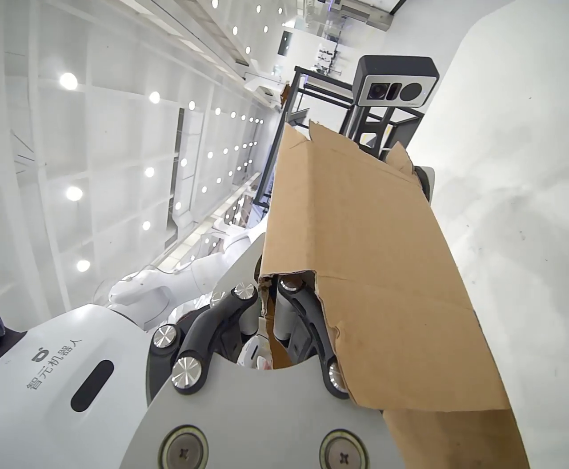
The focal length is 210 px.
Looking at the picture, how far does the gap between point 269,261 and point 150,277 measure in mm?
510

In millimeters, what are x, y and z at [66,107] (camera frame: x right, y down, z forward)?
(-2406, -1400, 2260)

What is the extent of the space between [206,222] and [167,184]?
1493 mm

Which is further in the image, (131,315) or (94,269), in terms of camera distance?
(94,269)

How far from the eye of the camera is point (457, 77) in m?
0.416

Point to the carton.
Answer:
(365, 249)

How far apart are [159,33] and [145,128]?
1.423m

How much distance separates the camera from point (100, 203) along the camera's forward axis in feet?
10.241

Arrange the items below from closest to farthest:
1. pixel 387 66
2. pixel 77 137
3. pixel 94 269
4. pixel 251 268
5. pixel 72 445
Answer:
pixel 251 268, pixel 387 66, pixel 72 445, pixel 77 137, pixel 94 269

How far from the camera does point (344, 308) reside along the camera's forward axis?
0.254 ft

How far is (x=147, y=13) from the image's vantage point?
8.049 ft

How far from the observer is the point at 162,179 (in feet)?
13.498

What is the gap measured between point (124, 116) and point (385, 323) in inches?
159.55

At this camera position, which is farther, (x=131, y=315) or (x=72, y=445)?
(x=131, y=315)

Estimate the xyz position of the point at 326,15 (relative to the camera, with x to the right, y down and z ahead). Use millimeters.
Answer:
(967, -4161, 3835)

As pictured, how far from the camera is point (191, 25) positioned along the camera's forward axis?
129.44 inches

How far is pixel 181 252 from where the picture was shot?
4864 mm

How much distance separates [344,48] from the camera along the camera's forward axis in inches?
159.94
